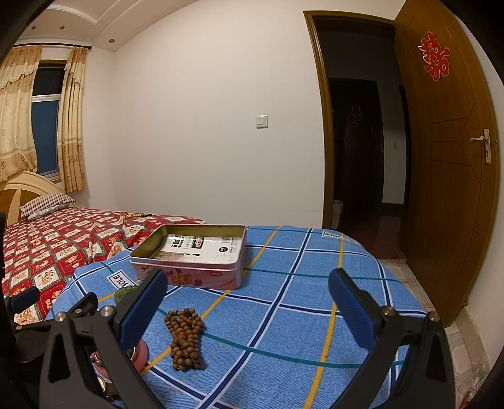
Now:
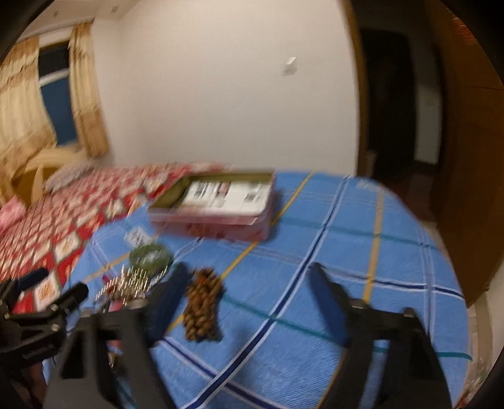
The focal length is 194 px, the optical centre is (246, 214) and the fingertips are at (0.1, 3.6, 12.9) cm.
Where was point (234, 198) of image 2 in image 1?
[209, 249]
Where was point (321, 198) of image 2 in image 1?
[288, 248]
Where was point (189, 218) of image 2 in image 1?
[168, 264]
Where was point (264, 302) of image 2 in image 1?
[241, 337]
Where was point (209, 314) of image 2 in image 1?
[194, 347]
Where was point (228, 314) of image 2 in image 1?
[210, 348]
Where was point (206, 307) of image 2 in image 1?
[191, 340]
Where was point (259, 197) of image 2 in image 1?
[232, 249]
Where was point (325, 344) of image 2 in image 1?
[297, 366]
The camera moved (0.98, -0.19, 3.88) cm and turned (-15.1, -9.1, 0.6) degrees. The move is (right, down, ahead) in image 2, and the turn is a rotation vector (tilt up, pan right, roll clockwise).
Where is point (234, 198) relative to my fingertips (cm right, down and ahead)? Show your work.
In image 1: (209, 249)
Lens distortion: small
Corrected for the turn = (209, 249) rotated by (15.1, 9.1, -0.6) degrees = (241, 197)
Disparity in x = 241 - 234 = 7 px, too small to triangulate
Estimated depth ≈ 37.6 cm
Right of the camera = (x - centre x) · depth / focal length = (234 - 246) · 37.6 / 194 = -2.3 cm
Down from the camera = (y - centre y) · depth / focal length = (198 - 214) · 37.6 / 194 = -3.1 cm
Offset = (right, down, depth) - fingertips = (-2.3, -3.1, 37.6) - (0.1, 3.6, 12.9) = (-2.4, -6.7, 24.7) cm
Would closing now pinch that exact spot? no
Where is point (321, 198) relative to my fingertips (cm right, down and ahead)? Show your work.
In image 1: (288, 248)
Lens distortion: small
Corrected for the turn = (288, 248) rotated by (15.1, 9.1, -0.6) degrees = (321, 196)
Disparity in y = 196 - 198 = -2 px, too small to triangulate
Estimated depth ≈ 32.9 cm
Right of the camera ≈ 13.6 cm
Down from the camera ≈ -2.9 cm
Offset = (right, down, depth) - fingertips = (13.6, -2.9, 32.9) - (0.1, 3.6, 12.9) = (13.5, -6.5, 20.0) cm
Would closing now pinch that exact spot? no
